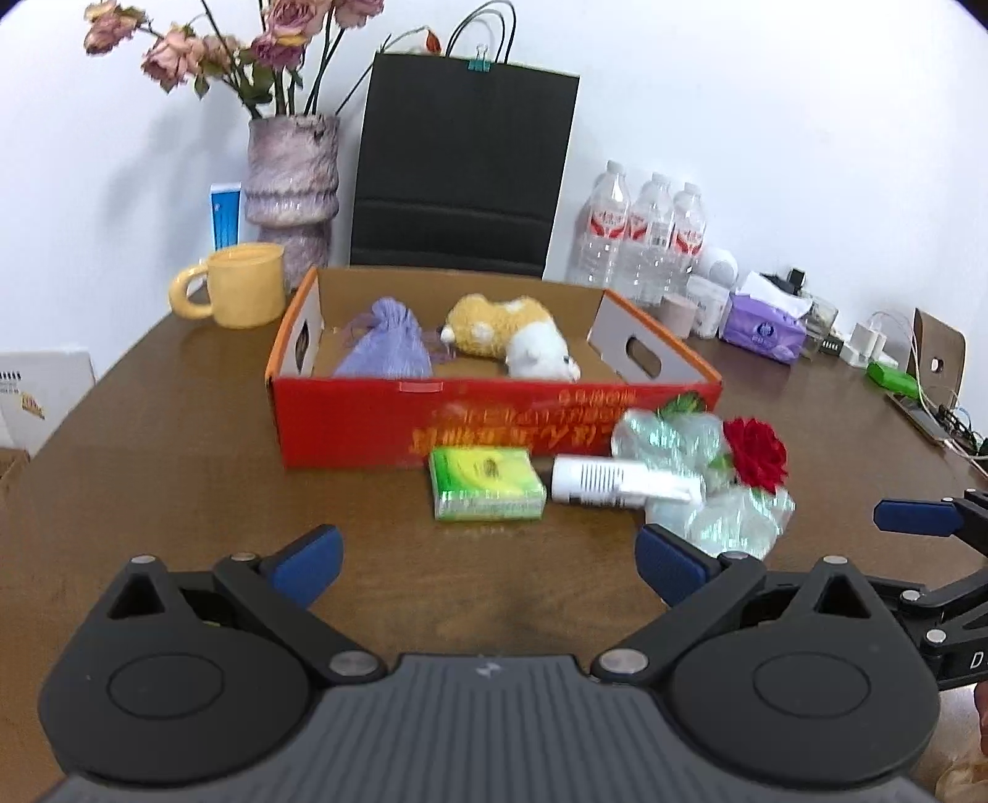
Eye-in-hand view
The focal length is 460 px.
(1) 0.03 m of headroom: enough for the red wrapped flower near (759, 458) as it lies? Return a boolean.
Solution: False
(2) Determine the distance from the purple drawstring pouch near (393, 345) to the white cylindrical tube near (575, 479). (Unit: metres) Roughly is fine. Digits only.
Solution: 0.20
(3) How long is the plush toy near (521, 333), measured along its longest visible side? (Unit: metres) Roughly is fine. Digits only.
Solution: 0.13
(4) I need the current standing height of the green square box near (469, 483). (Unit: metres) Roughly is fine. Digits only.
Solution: 0.02
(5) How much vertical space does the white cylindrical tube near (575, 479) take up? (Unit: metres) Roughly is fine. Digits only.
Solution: 0.04
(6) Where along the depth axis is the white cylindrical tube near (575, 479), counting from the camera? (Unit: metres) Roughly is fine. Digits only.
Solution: 0.28
